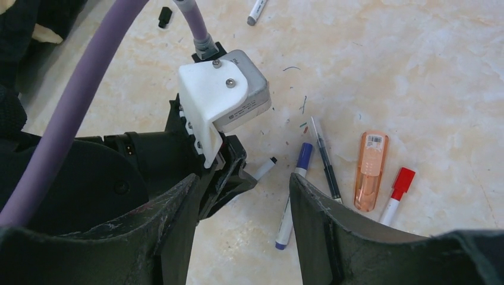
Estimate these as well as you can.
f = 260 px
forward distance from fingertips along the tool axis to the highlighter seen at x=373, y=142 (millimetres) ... 96
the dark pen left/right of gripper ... right
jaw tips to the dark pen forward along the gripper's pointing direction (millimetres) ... 129
